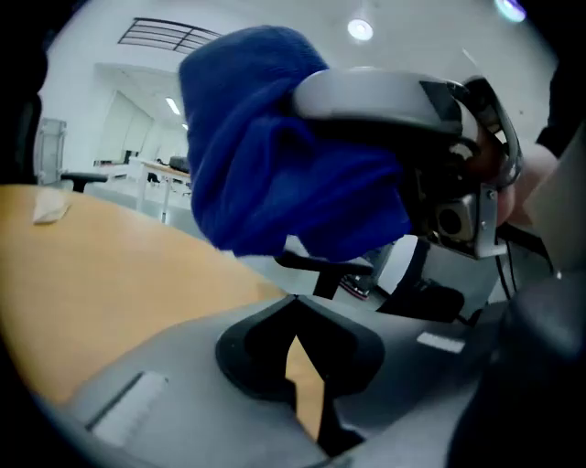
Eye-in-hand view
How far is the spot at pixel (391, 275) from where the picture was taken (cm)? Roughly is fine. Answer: 207
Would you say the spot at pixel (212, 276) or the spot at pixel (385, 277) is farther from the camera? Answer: spot at pixel (385, 277)
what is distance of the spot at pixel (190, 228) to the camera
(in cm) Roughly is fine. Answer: 168
